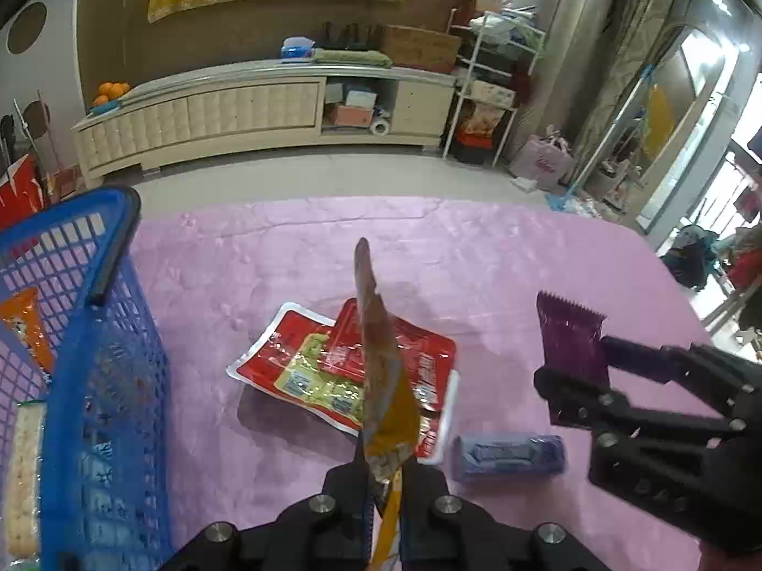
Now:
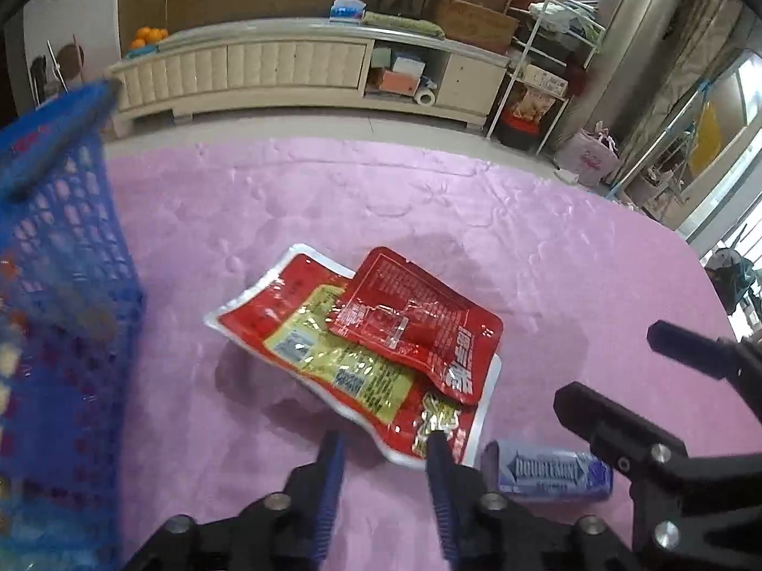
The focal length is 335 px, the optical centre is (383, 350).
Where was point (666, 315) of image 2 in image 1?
[615, 309]
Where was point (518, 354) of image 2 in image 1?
[474, 367]
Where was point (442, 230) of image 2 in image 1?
[401, 273]
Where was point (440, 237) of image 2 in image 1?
[399, 280]
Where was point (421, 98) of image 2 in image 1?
[375, 128]
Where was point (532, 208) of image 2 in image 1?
[480, 238]
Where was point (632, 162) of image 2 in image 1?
[586, 159]
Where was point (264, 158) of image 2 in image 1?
[245, 225]
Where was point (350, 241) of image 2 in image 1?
[326, 293]
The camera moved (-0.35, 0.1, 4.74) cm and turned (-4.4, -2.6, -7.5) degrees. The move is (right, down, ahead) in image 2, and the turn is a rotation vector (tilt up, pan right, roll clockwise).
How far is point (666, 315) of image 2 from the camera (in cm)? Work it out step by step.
In image 1: (615, 309)
Lens distortion: too large to triangulate
Estimated depth ≈ 24.0 cm
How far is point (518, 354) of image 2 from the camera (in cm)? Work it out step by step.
In image 1: (474, 367)
Lens distortion: too large to triangulate
Estimated depth ≈ 17.7 cm
